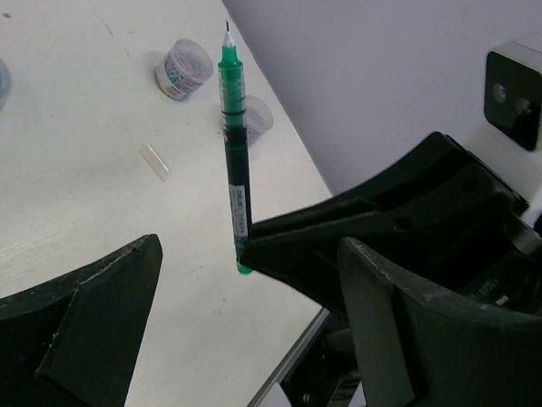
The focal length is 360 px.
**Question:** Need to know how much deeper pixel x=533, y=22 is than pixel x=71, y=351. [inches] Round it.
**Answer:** 16

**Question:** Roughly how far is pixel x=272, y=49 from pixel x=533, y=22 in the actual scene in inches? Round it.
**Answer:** 16

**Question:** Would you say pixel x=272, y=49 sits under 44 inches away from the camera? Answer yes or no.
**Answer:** yes

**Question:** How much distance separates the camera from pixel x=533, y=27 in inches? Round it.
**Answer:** 19

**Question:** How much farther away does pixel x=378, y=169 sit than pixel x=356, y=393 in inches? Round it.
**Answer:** 5

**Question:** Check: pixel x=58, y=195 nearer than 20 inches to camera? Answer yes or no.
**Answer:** yes

